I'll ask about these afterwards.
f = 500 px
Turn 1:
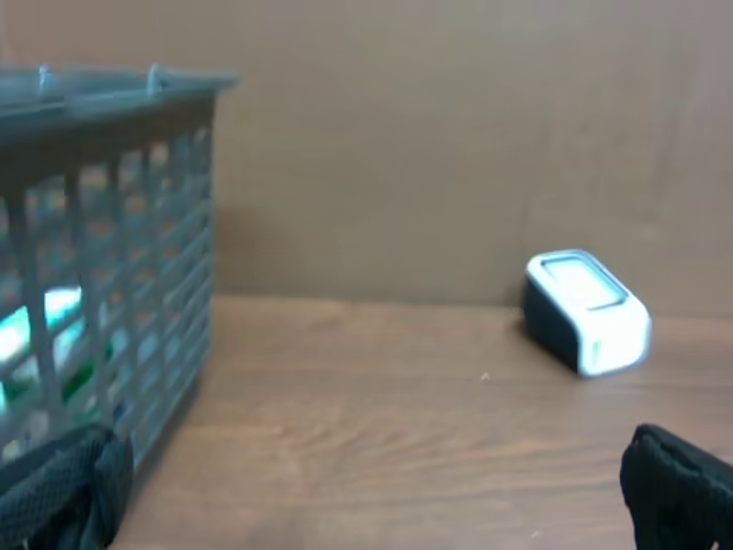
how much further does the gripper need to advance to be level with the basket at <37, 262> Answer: Approximately 12.1cm.
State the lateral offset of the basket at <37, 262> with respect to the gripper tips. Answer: 13.7cm left, more or less.
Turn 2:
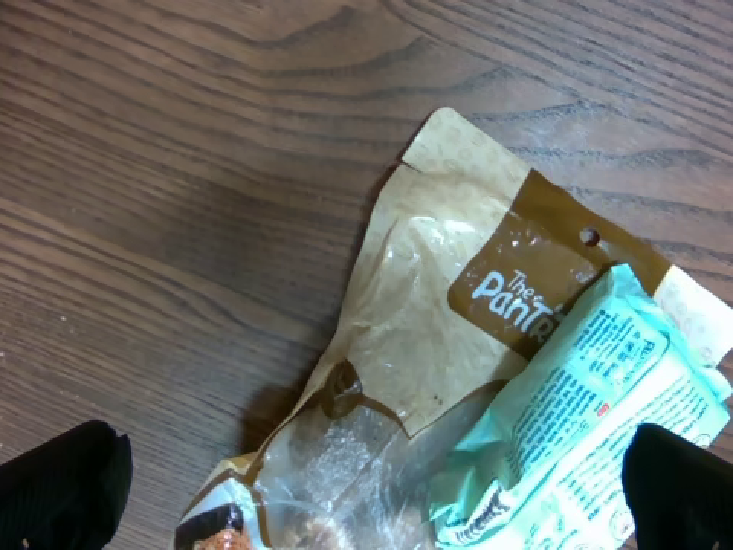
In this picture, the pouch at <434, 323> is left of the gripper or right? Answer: It's right for the pouch at <434, 323>.
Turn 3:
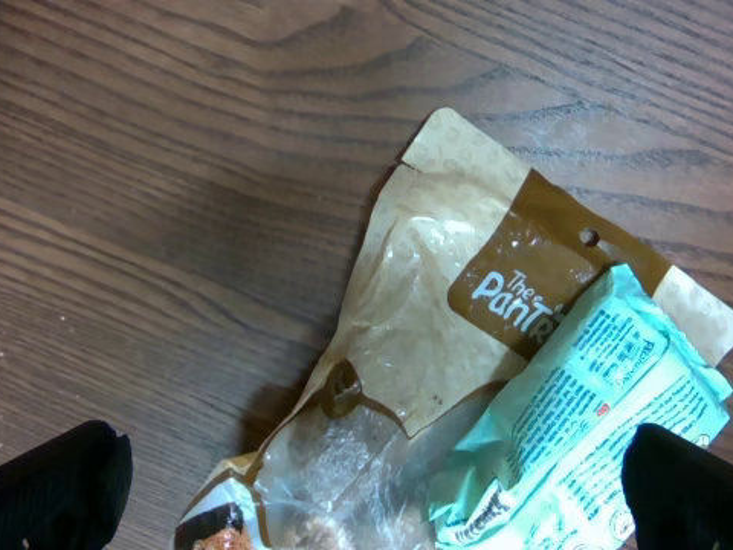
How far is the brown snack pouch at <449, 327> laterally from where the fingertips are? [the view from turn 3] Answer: Probably 3.5cm right.
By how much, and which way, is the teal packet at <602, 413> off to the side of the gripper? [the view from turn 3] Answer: Looks like 8.6cm right.
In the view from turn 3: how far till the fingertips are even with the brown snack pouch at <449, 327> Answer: Approx. 8.8cm.
